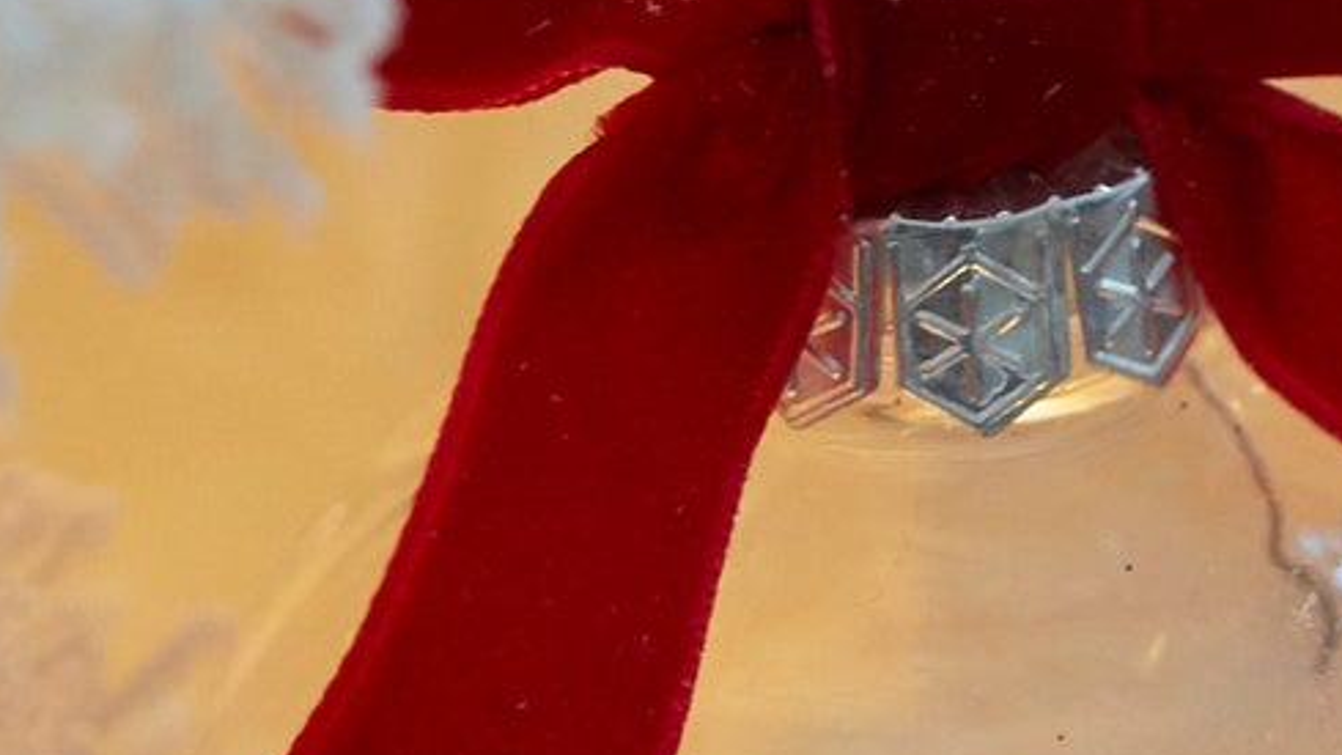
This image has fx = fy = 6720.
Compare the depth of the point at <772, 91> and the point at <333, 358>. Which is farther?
point at <333, 358>
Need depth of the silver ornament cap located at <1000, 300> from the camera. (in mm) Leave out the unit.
321
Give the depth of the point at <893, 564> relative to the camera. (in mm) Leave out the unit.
327
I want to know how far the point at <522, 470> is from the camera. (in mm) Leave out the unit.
310
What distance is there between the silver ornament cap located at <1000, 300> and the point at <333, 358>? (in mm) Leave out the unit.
90
